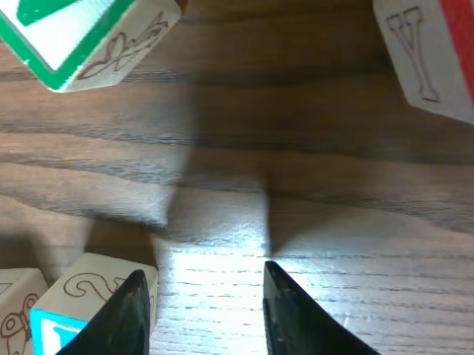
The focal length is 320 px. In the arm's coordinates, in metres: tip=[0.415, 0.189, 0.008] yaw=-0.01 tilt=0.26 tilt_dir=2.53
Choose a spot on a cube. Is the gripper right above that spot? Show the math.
Cube: at (62, 314)
Spot straight below the gripper: (206, 264)
Gap right in the picture ≈ -0.037 m
Gap up in the picture ≈ -0.005 m
Picture right, in the arm's axes = (cos(yaw), sin(yaw)) = (cos(-0.01), sin(-0.01)) = (1.000, -0.010)
Picture up, in the arm's axes = (-sin(yaw), cos(yaw)) = (0.010, 1.000)
Move = gap right * picture right + gap up * picture up = -0.037 * (1.000, -0.010) + (-0.005) * (0.010, 1.000) = (-0.037, -0.005) m
Target = tip + move = (0.415, 0.189) + (-0.037, -0.005) = (0.378, 0.184) m
Distance to move = sqrt((-0.037)^2 + (-0.005)^2) = 0.037 m
Lined up (within 0.02 m)? 0.037 >= 0.02, so no
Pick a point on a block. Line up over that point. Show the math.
Block: at (79, 39)
Spot straight below the gripper: (206, 264)
Gap right in the picture ≈ -0.020 m
Gap up in the picture ≈ 0.068 m
Picture right, in the arm's axes = (cos(yaw), sin(yaw)) = (cos(-0.01), sin(-0.01)) = (1.000, -0.010)
Picture up, in the arm's axes = (-sin(yaw), cos(yaw)) = (0.010, 1.000)
Move = gap right * picture right + gap up * picture up = -0.020 * (1.000, -0.010) + 0.068 * (0.010, 1.000) = (-0.019, 0.068) m
Target = tip + move = (0.415, 0.189) + (-0.019, 0.068) = (0.396, 0.257) m
Distance to move = sqrt((-0.019)^2 + 0.068^2) = 0.071 m
Lined up before moving (within 0.02 m)? 0.071 >= 0.02, so no
